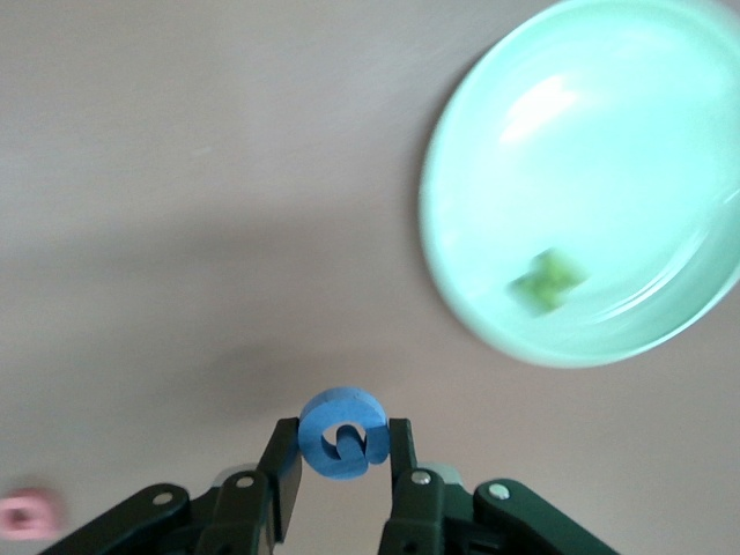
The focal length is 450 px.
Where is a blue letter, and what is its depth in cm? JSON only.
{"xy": [342, 433], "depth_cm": 14.9}
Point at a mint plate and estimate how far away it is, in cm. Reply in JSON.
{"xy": [601, 185], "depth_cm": 25.9}
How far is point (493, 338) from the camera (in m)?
0.259
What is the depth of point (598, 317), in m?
0.275
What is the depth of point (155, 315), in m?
0.260
